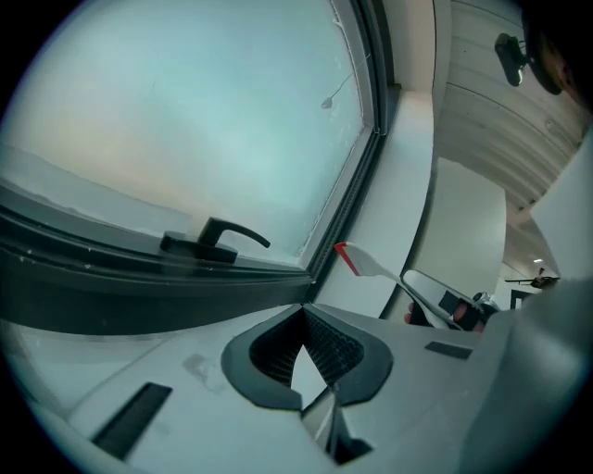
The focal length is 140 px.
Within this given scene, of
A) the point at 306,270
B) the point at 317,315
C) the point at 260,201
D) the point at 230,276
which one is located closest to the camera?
the point at 317,315

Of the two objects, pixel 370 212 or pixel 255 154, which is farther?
pixel 370 212

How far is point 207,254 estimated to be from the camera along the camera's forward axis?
18.2 centimetres

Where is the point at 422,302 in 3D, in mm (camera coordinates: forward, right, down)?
(125, 143, 77)

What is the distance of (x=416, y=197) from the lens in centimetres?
48.2

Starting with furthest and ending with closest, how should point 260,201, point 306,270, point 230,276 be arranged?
point 306,270
point 260,201
point 230,276

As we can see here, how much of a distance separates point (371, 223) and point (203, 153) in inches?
22.81

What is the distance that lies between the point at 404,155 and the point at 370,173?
0.244 meters

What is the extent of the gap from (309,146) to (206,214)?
29.3 cm

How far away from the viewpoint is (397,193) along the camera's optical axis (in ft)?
1.711

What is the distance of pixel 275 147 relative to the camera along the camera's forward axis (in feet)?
0.808

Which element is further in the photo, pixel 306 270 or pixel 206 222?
pixel 306 270

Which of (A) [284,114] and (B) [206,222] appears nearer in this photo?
(B) [206,222]

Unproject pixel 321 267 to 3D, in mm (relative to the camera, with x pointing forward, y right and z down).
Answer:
(510, 82, 112)

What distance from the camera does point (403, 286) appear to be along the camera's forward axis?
0.154 m

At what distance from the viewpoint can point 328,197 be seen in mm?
536

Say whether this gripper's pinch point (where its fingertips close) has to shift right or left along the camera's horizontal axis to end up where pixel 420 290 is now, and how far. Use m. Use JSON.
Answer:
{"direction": "right", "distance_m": 0.134}

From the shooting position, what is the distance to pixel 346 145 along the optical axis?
49.2 centimetres

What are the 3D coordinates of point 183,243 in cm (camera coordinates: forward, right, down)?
(15.1, -14.9, 0.8)

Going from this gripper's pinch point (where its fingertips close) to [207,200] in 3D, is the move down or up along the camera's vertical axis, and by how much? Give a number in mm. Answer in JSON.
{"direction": "up", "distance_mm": 108}

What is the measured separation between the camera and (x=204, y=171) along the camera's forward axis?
0.541 ft

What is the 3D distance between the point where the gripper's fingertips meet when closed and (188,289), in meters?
0.163

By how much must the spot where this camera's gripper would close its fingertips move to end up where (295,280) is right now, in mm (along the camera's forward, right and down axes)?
(290, -22, 76)

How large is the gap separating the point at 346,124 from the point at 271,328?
0.618m

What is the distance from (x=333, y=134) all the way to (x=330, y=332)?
19.69 inches

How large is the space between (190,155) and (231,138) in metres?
0.066

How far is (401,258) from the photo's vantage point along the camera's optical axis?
461mm
